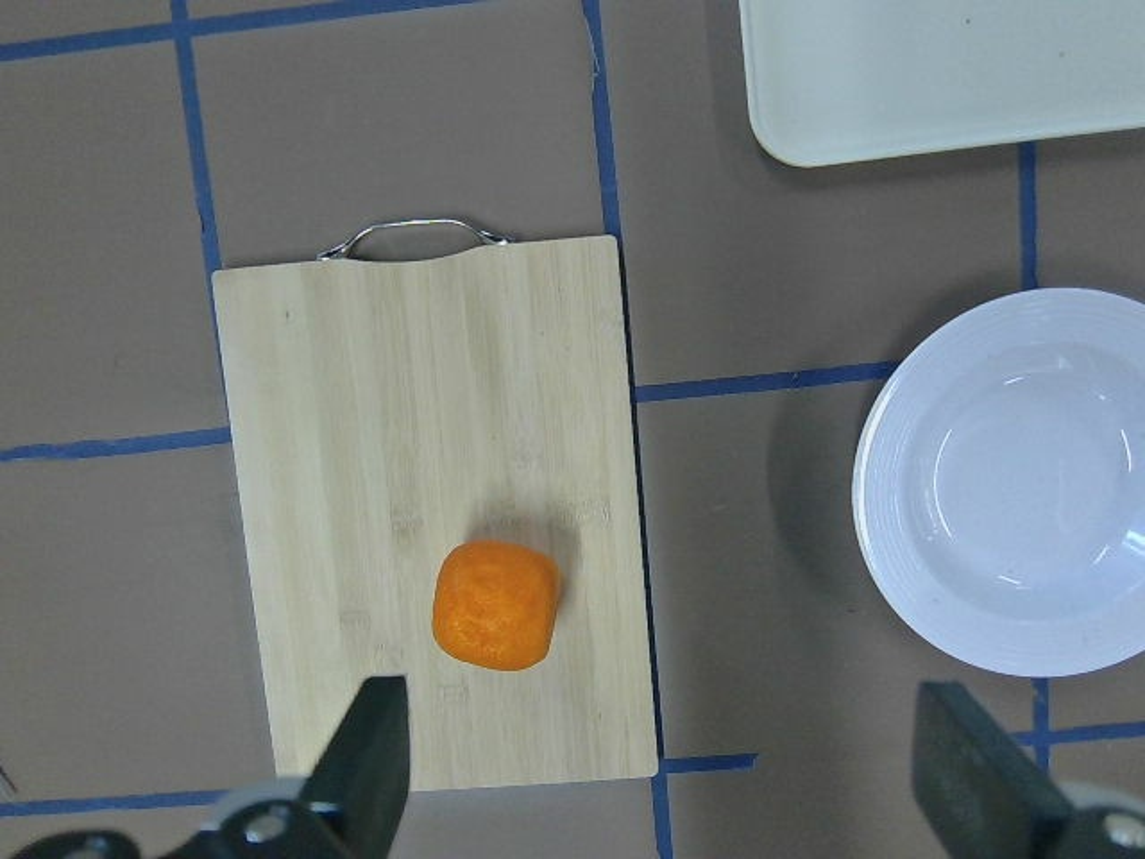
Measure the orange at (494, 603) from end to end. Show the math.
Real span ≈ 7.1 cm
Opposite edges: (485, 665), (505, 542)
Span in the image = √((505 - 485)² + (665 - 542)²) = 125 px
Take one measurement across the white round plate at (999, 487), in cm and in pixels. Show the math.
Real span ≈ 21.9 cm
Opposite edges: (999, 299), (999, 671)
Span in the image = 671 - 299 = 372 px
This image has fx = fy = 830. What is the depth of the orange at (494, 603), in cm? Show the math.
Depth = focal length · real span / span in the image = 830 · 7.1 / 125 = 47.1 cm
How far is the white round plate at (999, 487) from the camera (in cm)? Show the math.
Depth = focal length · real span / span in the image = 830 · 21.9 / 372 = 48.9 cm
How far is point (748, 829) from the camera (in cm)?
54.3
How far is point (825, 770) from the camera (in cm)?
53.5
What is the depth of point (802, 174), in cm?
48.8
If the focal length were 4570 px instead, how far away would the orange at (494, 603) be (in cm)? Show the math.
Depth = focal length · real span / span in the image = 4570 · 7.1 / 125 = 259.6 cm
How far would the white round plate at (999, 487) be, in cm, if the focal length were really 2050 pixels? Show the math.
Depth = focal length · real span / span in the image = 2050 · 21.9 / 372 = 120.7 cm
